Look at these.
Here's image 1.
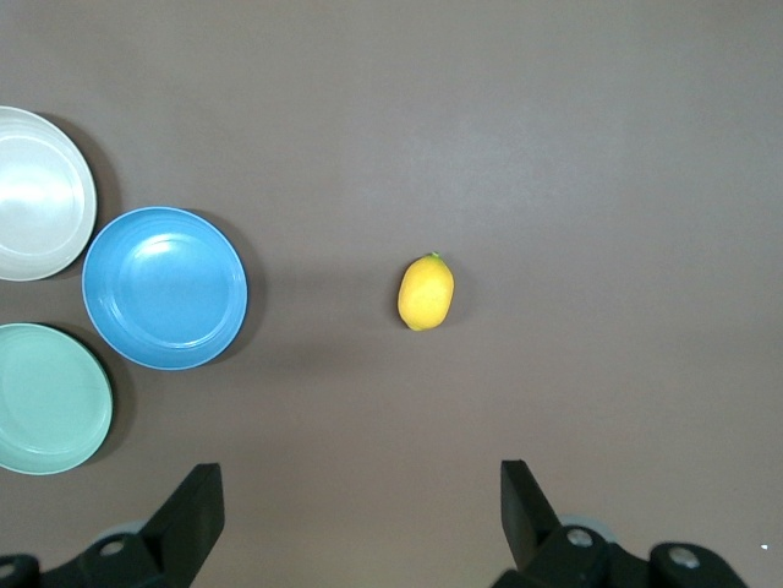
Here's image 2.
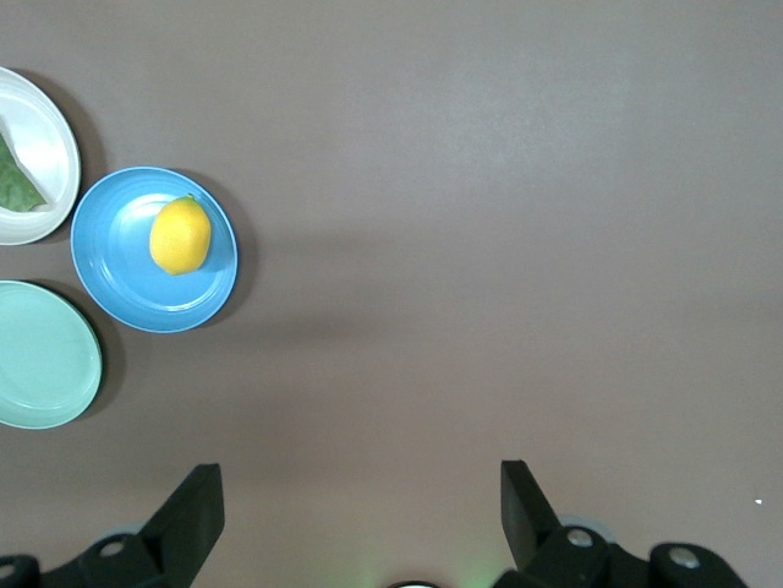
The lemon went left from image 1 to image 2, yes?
yes
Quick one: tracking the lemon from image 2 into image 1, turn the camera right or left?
right
